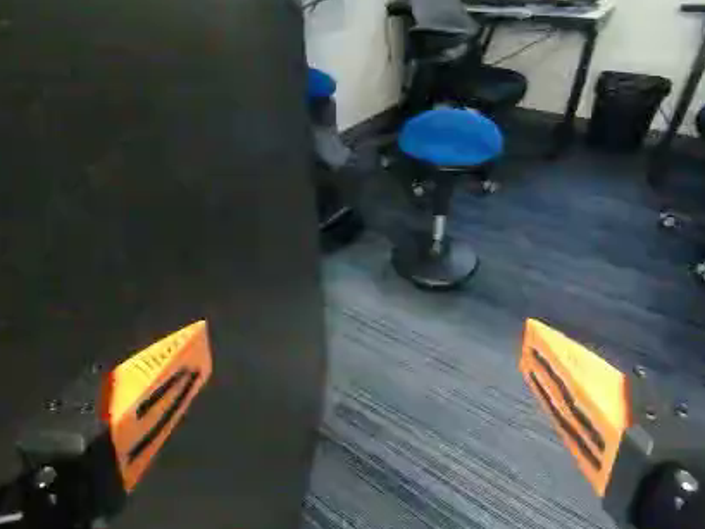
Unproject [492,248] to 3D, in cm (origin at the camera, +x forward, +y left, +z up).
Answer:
(169.3, -57.6, 6.6)

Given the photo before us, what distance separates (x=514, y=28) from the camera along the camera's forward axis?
8.625 ft

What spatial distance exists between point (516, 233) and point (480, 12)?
129.5 centimetres

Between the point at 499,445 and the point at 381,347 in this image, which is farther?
the point at 381,347

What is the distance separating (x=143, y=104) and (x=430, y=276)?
1.273 metres

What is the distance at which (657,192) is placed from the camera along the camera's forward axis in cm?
203.0

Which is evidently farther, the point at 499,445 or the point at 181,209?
the point at 499,445

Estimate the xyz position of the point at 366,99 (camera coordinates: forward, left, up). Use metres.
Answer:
(2.644, -0.090, 1.092)

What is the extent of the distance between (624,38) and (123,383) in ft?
10.039

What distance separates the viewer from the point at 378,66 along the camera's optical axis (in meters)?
2.631

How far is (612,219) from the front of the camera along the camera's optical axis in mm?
1844

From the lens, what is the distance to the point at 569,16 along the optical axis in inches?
76.96

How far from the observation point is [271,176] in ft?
1.810

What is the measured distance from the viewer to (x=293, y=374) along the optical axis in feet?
2.579

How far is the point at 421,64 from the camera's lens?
1.762 meters

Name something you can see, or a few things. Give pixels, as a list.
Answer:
- door [68,221]

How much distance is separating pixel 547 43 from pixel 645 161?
97.8 centimetres
